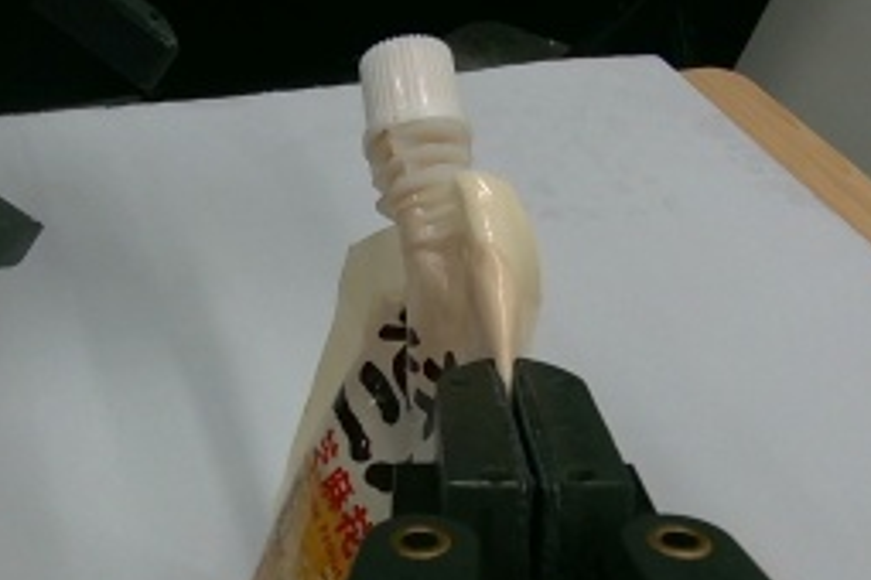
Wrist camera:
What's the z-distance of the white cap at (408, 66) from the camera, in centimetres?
12.7 centimetres
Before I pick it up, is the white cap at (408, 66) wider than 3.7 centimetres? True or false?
false
